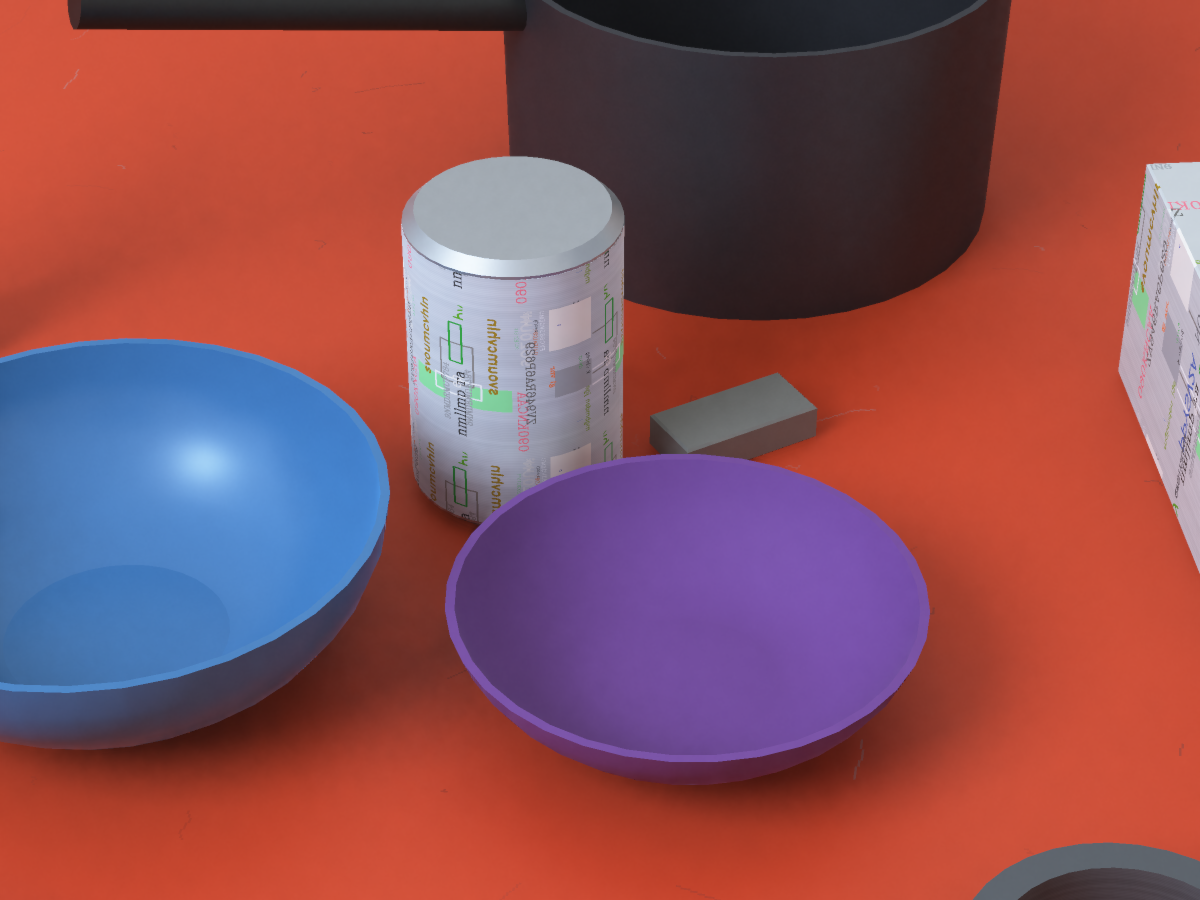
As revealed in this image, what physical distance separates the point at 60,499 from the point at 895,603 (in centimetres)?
28.7

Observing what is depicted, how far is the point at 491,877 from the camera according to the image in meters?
0.82

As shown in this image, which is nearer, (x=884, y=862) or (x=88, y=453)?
(x=884, y=862)

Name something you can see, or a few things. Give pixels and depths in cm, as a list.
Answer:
- can (511, 329): 90.1 cm

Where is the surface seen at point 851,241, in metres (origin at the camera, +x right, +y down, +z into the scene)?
(0.095, -0.079, 1.045)

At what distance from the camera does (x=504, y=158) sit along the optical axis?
0.94 m

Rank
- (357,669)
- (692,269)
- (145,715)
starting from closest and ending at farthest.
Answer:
(145,715), (357,669), (692,269)

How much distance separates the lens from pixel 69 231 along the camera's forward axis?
1111mm

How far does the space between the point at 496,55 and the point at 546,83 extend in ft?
0.63

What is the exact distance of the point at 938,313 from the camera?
106.4cm

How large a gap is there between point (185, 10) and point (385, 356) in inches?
5.85

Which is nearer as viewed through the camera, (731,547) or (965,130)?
(731,547)

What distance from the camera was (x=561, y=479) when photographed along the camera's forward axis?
914 millimetres

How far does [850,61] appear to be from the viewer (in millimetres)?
996

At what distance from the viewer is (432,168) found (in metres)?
1.15

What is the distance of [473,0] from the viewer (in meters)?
1.03

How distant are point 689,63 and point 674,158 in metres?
0.04

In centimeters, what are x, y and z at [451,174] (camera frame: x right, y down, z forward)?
(-5.0, -9.3, 93.3)
